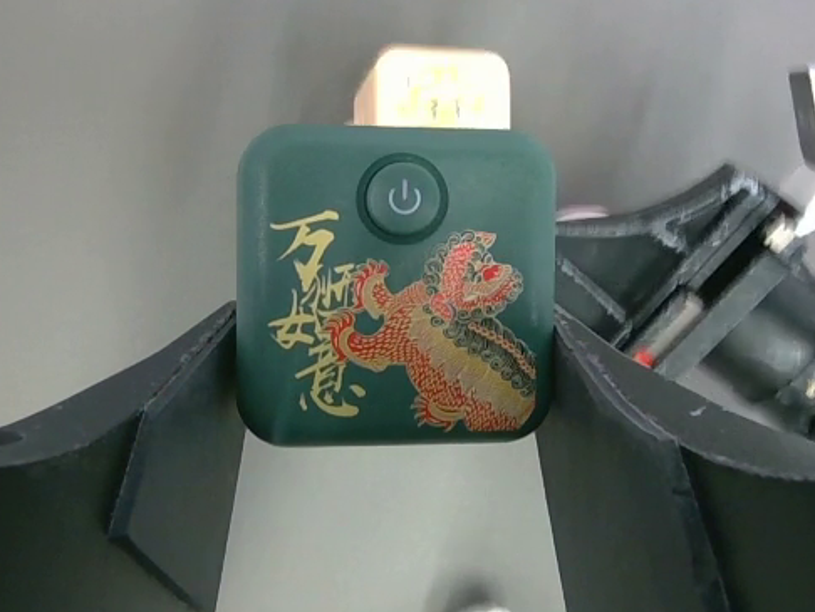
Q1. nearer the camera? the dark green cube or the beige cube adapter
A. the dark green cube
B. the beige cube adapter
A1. A

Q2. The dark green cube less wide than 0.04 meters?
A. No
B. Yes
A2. A

